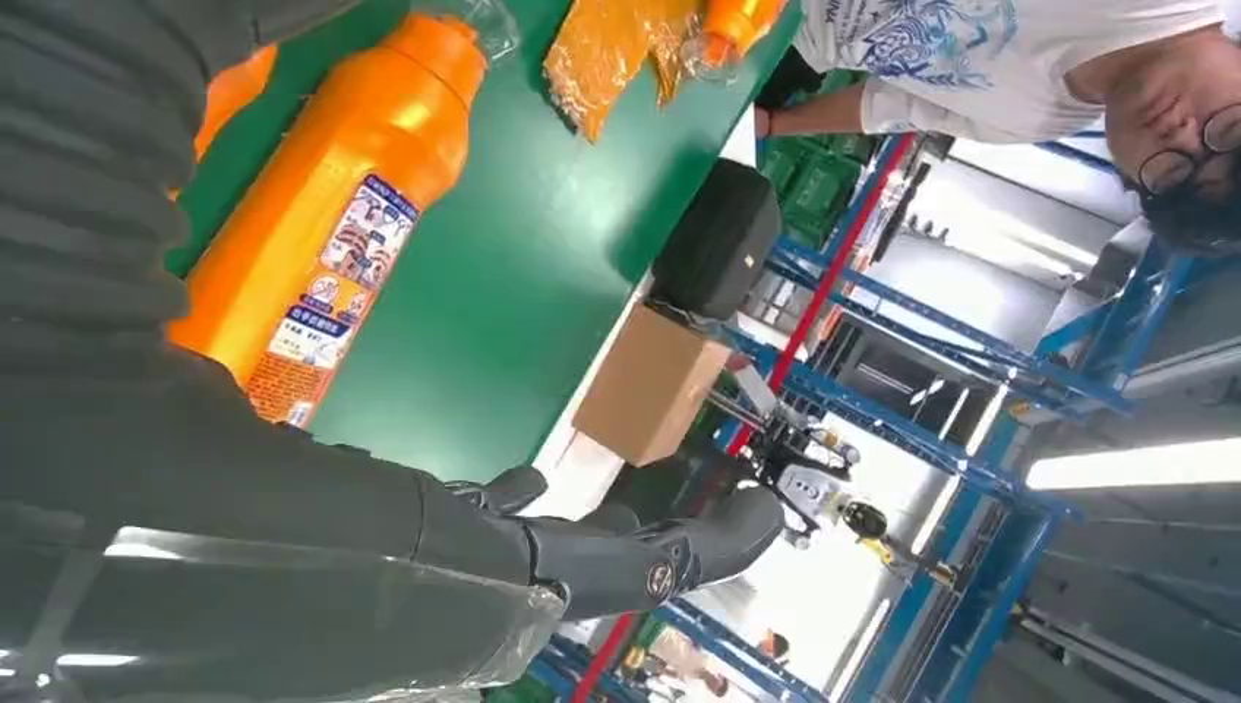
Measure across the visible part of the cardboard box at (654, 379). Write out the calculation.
Physical size ≈ 20.5 cm
Edge pixels: (615, 451), (683, 327)
Size in the image = √((683 - 615)² + (451 - 327)²) = 141 px
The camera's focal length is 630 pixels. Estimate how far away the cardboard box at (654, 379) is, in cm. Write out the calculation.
Distance = focal length × physical size / size in the image = 630 × 20.5 / 141 = 91.6 cm
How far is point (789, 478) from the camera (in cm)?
324.9
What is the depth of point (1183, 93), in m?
0.701
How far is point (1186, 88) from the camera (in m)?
0.699
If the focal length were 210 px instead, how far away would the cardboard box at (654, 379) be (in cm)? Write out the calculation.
Distance = focal length × physical size / size in the image = 210 × 20.5 / 141 = 30.5 cm
